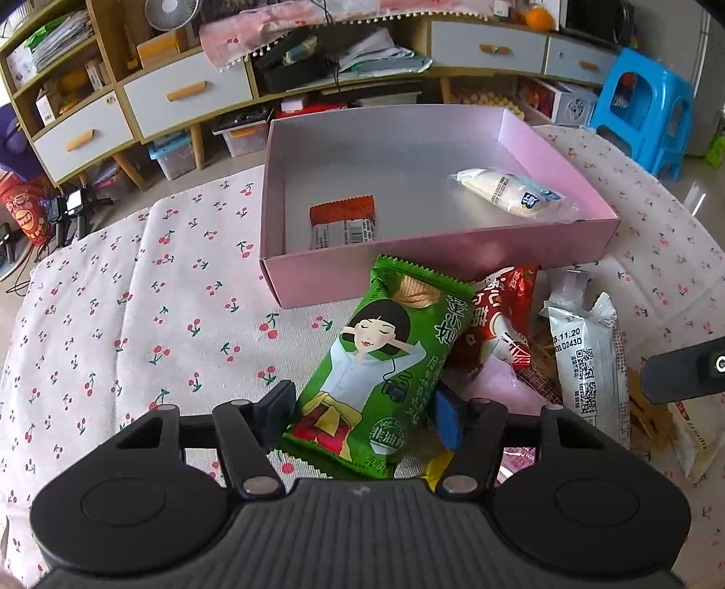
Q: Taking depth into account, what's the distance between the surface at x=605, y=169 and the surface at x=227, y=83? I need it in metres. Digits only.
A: 0.926
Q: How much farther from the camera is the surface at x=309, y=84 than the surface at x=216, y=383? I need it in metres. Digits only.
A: 0.633
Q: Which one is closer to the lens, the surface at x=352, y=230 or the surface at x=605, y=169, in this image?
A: surface at x=352, y=230
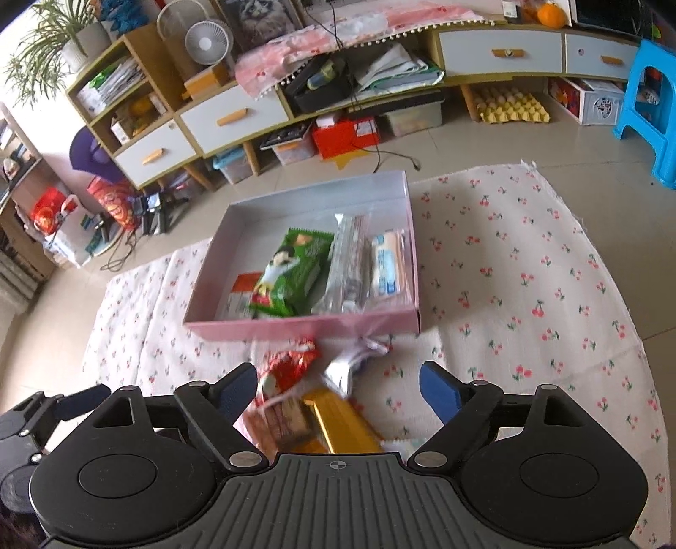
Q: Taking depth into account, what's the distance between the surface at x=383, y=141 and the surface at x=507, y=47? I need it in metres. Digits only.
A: 0.586
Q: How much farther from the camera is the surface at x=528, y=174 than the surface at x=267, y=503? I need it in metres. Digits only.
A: 0.297
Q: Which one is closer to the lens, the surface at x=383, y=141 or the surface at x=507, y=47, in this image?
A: surface at x=507, y=47
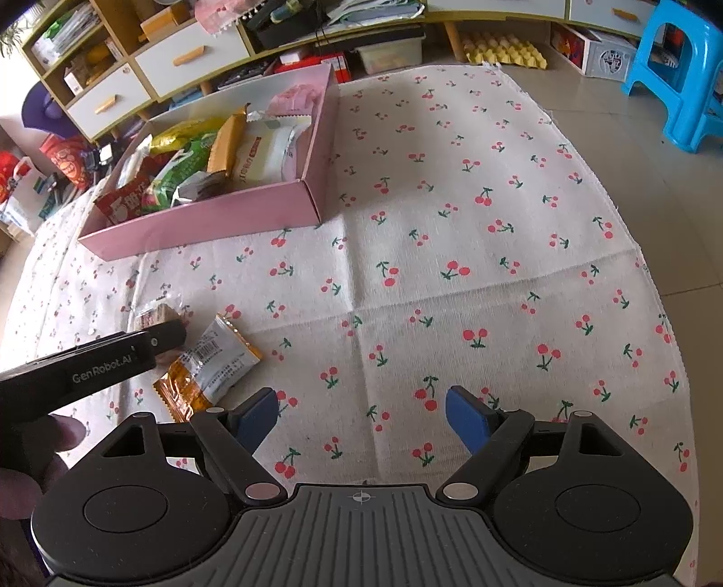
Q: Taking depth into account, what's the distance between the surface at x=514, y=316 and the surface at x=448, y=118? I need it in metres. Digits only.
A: 0.196
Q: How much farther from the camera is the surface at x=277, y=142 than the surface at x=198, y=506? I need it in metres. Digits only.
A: 0.182
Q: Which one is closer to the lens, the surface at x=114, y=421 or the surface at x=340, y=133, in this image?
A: surface at x=114, y=421
